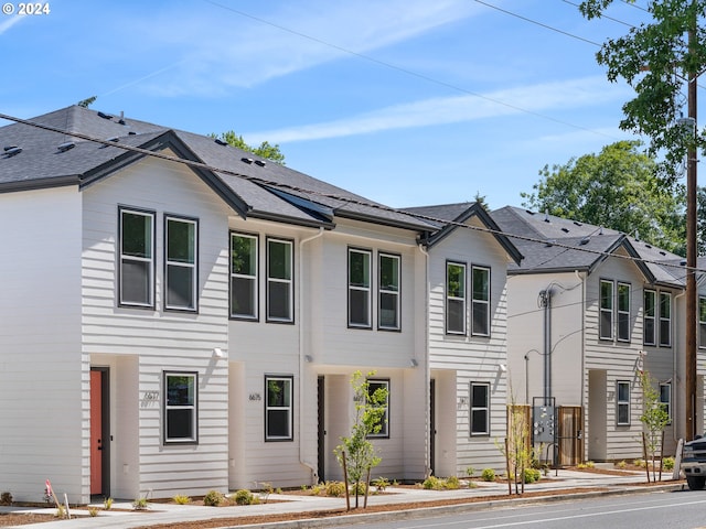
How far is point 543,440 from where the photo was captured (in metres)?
36.0

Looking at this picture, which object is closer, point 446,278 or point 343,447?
point 343,447

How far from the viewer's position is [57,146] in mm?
25625

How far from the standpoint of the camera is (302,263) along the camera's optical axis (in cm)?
2898

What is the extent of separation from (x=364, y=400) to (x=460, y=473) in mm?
4299

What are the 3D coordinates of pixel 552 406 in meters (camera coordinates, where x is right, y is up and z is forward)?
(6.05, -4.31, 38.06)

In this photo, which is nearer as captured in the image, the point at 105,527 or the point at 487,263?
the point at 105,527

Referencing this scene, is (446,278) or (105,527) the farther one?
(446,278)

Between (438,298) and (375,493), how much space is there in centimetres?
682

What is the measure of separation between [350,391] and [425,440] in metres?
2.73

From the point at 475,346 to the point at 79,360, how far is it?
14.0 m

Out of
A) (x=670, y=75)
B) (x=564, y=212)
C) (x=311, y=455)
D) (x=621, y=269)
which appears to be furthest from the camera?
(x=564, y=212)

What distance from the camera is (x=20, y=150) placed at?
1032 inches

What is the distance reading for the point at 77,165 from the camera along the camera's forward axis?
2334cm

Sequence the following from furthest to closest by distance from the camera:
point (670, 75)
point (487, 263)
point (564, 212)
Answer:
point (564, 212), point (487, 263), point (670, 75)

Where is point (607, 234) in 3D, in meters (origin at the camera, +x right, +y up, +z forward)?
(9.35, 1.12, 46.09)

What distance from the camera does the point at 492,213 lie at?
4634 centimetres

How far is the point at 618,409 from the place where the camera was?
4184 centimetres

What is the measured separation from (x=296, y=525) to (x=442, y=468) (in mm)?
13286

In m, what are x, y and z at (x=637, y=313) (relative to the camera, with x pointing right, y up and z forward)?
(9.69, -1.67, 42.75)

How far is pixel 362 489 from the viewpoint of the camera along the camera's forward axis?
27.0 meters

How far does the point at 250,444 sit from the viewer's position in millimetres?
27406

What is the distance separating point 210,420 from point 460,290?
1019 cm
